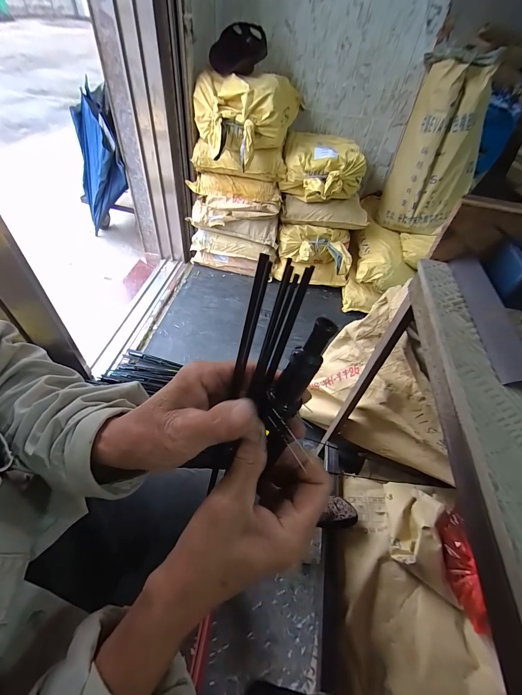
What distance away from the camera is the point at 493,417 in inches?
11.91

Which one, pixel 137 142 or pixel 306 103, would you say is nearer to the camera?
pixel 137 142

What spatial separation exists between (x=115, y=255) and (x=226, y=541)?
220.3cm

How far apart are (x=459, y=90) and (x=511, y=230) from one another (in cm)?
125.7

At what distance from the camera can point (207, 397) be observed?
19.1cm

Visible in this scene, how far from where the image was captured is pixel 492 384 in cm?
33.1

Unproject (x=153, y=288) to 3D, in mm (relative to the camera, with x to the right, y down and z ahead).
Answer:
(-600, -330, 1662)

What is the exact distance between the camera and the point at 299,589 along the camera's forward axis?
0.829 metres

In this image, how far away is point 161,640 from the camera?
0.157 meters

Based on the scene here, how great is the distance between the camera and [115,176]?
1.642 meters

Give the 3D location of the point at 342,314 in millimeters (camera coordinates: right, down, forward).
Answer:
(456, -183, 1665)

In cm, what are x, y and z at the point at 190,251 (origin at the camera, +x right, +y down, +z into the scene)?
(-41.4, -56.2, 174.9)

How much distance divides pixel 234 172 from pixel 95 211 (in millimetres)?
1077

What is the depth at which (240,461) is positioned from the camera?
0.184m

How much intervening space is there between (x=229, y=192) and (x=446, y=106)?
0.977m

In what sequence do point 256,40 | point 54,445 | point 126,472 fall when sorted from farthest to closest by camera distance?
point 256,40 > point 126,472 > point 54,445

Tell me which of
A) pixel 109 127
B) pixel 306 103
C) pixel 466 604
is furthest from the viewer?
pixel 306 103

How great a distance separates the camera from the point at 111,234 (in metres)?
2.110

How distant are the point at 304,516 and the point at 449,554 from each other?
0.812 m

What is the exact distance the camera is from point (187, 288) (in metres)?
1.693

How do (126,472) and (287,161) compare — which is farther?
(287,161)

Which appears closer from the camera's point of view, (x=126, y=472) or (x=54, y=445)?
(x=54, y=445)

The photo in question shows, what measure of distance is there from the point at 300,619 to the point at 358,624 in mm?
155
